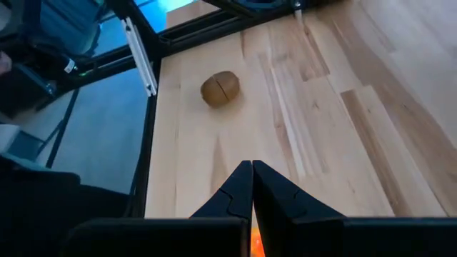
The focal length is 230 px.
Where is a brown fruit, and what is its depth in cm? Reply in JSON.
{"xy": [219, 88], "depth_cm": 36.5}
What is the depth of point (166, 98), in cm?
45.1
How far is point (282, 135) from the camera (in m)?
0.333
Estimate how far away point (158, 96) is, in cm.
46.1
